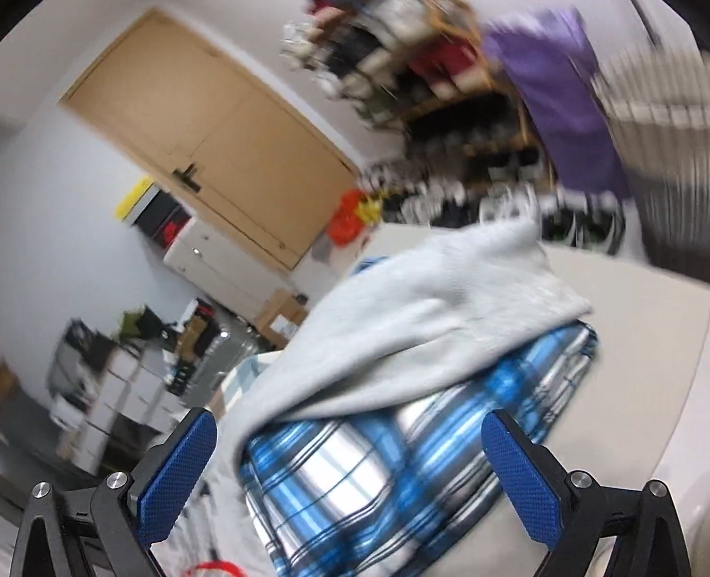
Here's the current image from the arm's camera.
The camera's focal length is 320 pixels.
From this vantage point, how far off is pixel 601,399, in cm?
Approx. 13.6 cm.

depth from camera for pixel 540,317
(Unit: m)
Approx. 0.151 m.

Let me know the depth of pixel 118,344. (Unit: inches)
Approx. 54.6 in.

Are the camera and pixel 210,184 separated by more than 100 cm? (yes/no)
Yes.

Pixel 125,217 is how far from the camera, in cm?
Approx. 127.3 cm.

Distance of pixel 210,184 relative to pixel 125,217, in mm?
Approx. 609 mm.

